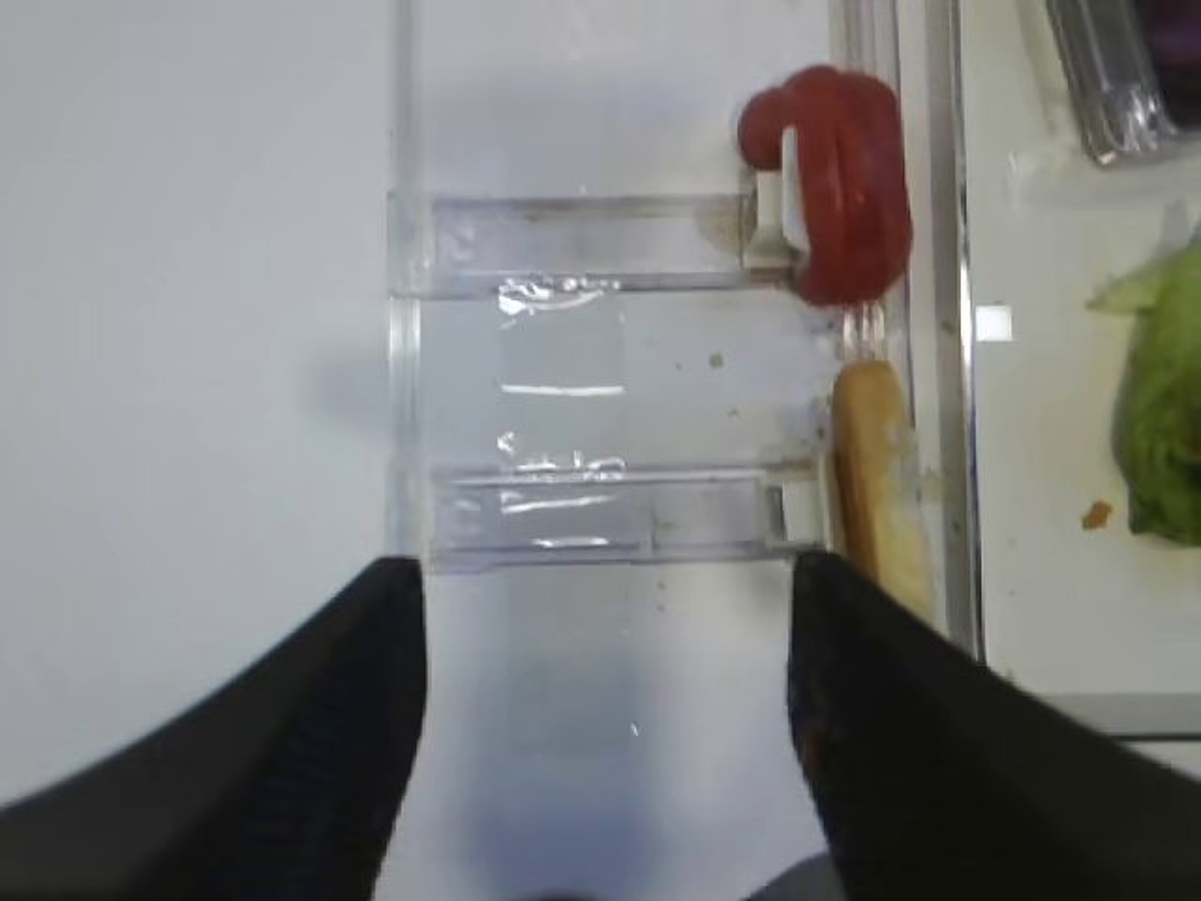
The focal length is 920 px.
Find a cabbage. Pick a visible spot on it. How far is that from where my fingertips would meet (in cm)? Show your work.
Where the fingertips would meet: pixel (610, 620), depth ≈ 12.1 cm
Cabbage: pixel (1156, 427), depth ≈ 31.0 cm
Ahead = object depth − fingertip depth = 31.0 − 12.1 = 18.9 cm
Right of the fingertips ≈ 18.4 cm
Down from the fingertips ≈ -2.2 cm
Straight-line distance = √(ahead² + right² + down²) = √(18.9² + 18.4² + (-2.2)²) = 26.5 cm
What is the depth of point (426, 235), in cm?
34.1
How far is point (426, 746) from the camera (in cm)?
32.3
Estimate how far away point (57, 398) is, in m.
0.337
